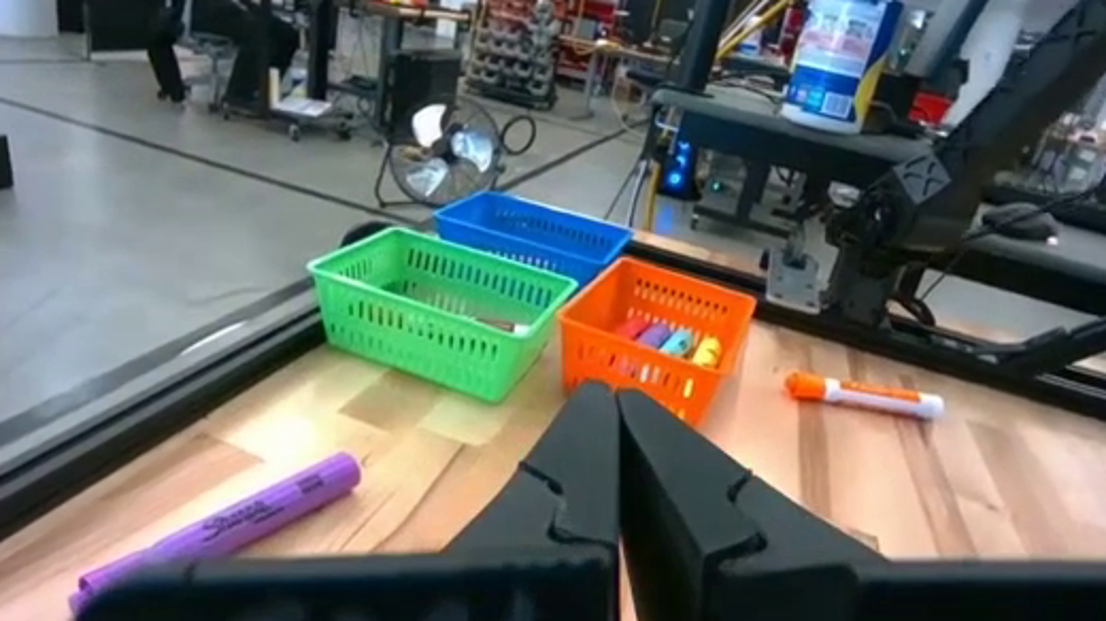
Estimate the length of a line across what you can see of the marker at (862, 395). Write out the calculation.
Physical size ≈ 12.2 cm
Opposite edges: (785, 383), (942, 408)
Size in pixels = √((942 - 785)² + (408 - 383)²) = 159 px
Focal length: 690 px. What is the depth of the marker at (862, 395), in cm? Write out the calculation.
Distance = focal length × physical size / size in pixels = 690 × 12.2 / 159 = 52.9 cm
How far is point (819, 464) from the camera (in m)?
0.44
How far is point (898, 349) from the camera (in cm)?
61.6
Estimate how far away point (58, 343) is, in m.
1.78
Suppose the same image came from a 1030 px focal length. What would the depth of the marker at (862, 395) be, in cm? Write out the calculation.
Distance = focal length × physical size / size in pixels = 1030 × 12.2 / 159 = 79.0 cm
